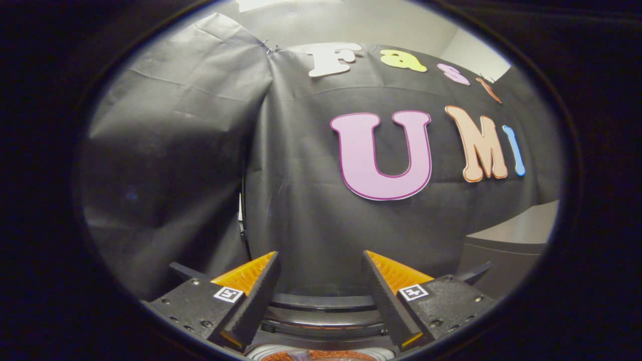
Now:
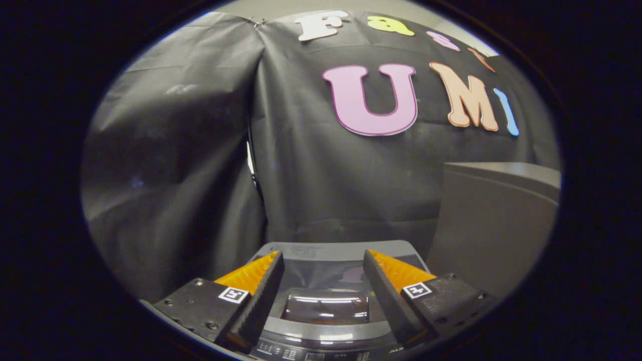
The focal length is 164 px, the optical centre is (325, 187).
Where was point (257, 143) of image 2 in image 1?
[249, 199]
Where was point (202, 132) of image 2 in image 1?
[187, 177]
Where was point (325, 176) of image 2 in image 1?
[323, 243]
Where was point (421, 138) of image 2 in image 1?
[432, 200]
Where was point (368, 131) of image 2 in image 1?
[377, 195]
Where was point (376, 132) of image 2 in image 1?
[385, 196]
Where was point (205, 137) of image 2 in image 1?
[191, 184]
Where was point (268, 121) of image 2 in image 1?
[264, 175]
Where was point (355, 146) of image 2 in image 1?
[360, 212]
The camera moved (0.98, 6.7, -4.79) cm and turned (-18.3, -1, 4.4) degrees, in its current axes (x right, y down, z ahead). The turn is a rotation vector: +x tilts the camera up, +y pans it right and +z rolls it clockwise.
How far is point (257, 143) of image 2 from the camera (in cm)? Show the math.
In image 1: (249, 199)
Lens distortion: too large to triangulate
Depth ≈ 41.5 cm
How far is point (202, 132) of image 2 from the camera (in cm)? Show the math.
In image 1: (187, 177)
Lens distortion: too large to triangulate
Depth ≈ 27.2 cm
